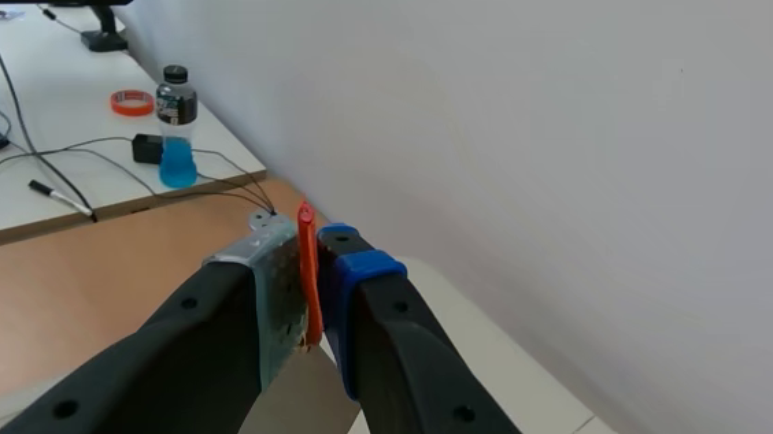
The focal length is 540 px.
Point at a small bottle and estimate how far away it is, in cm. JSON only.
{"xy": [177, 97], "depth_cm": 88.4}
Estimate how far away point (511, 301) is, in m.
0.733
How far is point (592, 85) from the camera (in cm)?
56.7
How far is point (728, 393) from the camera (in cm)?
54.3
